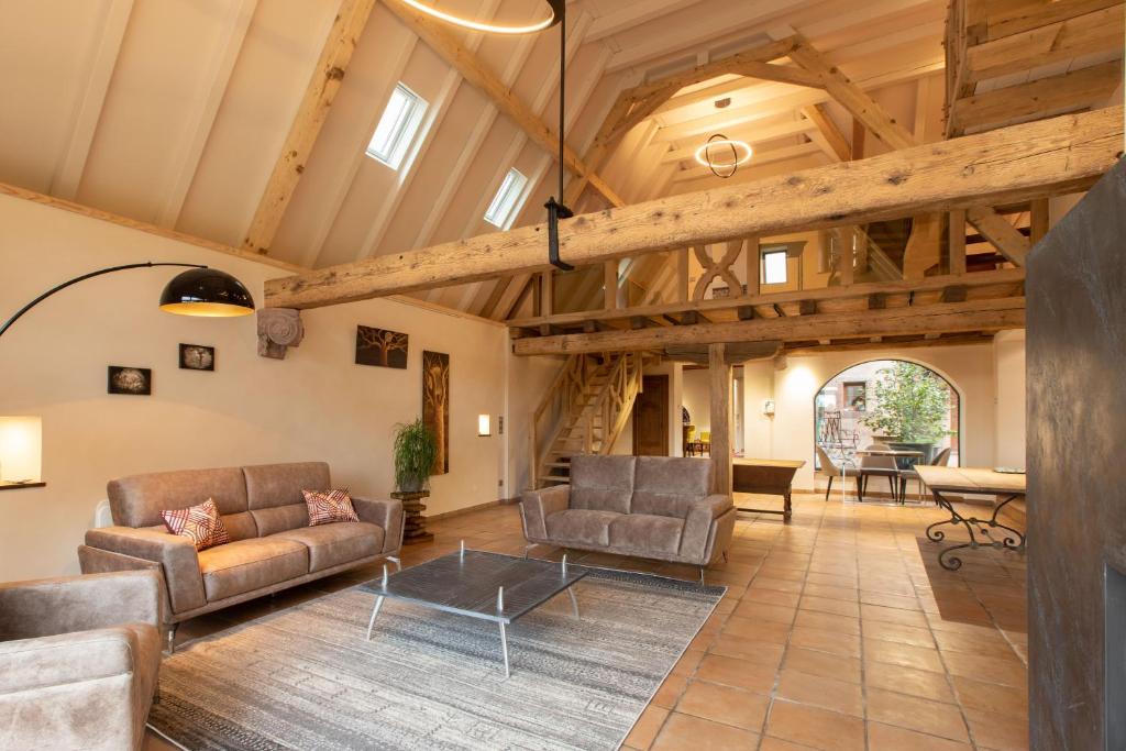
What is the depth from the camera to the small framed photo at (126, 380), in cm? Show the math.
Edge pixels: (107, 380), (151, 381)
True size across the line of sight: about 31.9 cm
Size in pixels = sqrt((151 - 107)^2 + (381 - 380)^2) = 44 px
Focal length: about 550 px
Distance from the camera = focal length * true size / size in pixels = 550 * 31.9 / 44 = 398.8 cm
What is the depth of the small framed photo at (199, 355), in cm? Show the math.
Edge pixels: (179, 357), (215, 357)
True size across the line of sight: about 28.9 cm
Size in pixels = 215 - 179 = 36 px
Distance from the camera = focal length * true size / size in pixels = 550 * 28.9 / 36 = 441.5 cm
